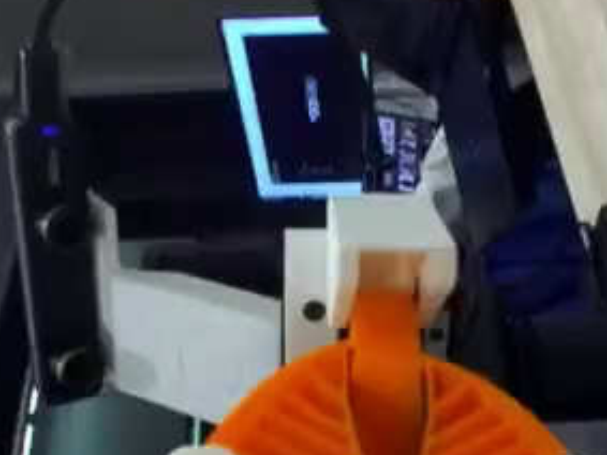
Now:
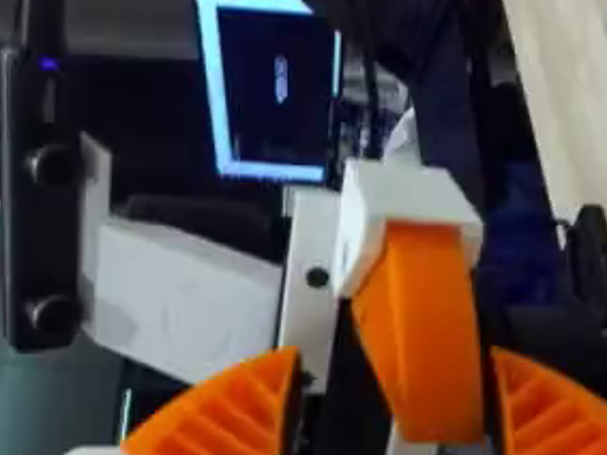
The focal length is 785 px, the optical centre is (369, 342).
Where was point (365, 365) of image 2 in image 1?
hidden
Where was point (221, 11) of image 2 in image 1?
[248, 40]
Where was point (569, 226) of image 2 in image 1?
[590, 227]
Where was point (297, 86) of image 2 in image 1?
[328, 105]
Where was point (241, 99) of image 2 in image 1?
[275, 123]
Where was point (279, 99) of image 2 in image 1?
[313, 119]
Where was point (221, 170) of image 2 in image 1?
[263, 194]
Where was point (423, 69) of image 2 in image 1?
[444, 79]
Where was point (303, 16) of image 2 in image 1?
[325, 35]
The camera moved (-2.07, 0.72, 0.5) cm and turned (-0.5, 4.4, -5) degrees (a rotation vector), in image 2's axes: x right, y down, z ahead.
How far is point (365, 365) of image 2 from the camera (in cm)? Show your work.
In image 1: hidden, so can't triangulate
Depth by eye ≈ 28.1 cm
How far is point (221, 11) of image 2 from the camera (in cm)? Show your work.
In image 1: (248, 40)
Lens distortion: small
Corrected for the turn = (248, 40) rotated by (0.5, -4.4, 5) degrees = (213, 16)
Parallax in x = 213 - 221 = -8 px, too small to triangulate
Depth by eye ≈ 168.9 cm
